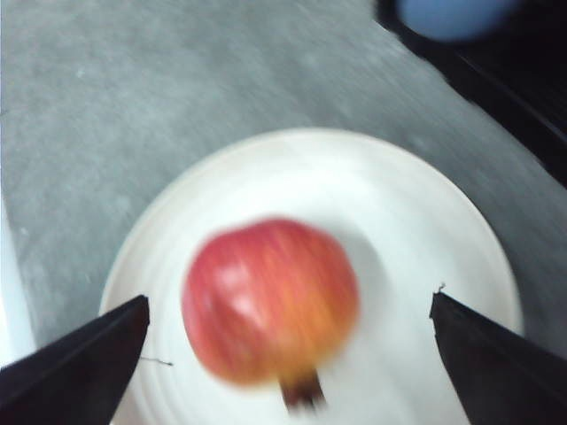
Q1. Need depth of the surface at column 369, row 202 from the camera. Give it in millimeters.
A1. 228 millimetres

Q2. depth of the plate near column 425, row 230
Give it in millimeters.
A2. 216 millimetres

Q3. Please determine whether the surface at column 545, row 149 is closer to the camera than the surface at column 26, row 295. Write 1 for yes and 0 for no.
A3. 1

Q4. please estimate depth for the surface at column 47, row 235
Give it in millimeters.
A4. 268 millimetres

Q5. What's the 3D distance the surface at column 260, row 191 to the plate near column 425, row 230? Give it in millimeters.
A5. 98 millimetres

